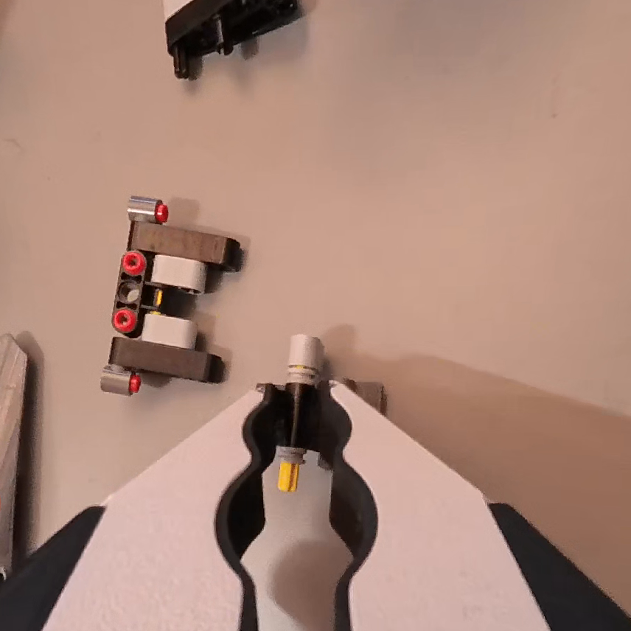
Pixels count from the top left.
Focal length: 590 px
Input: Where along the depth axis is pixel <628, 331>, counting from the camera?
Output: approximately 5.9 in
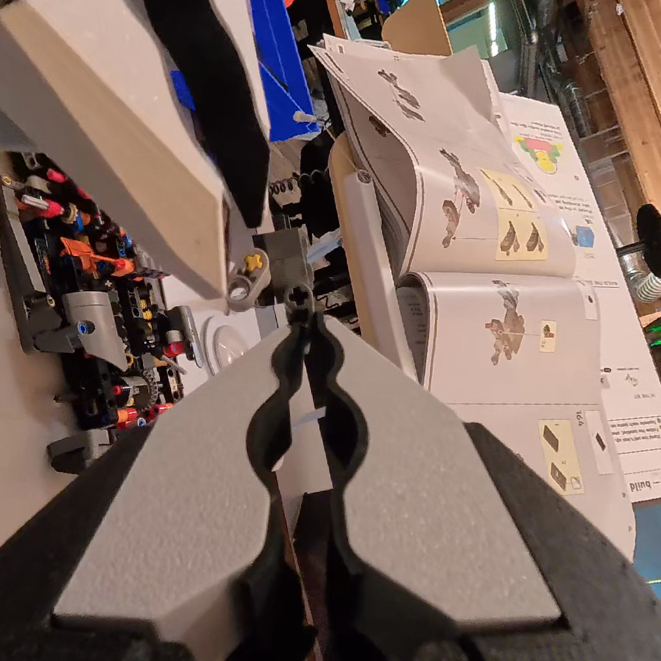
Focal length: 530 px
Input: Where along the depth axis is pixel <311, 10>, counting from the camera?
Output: approximately 88.0 in
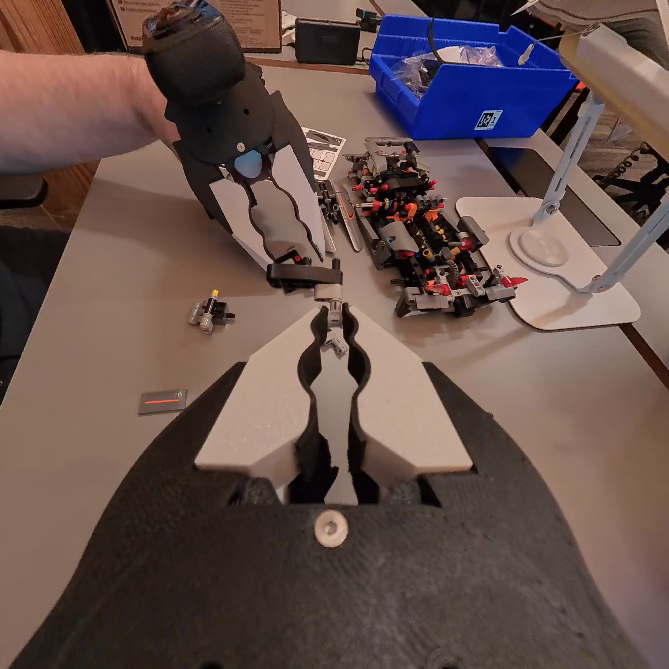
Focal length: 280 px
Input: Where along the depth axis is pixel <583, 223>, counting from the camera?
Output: approximately 16.5 in
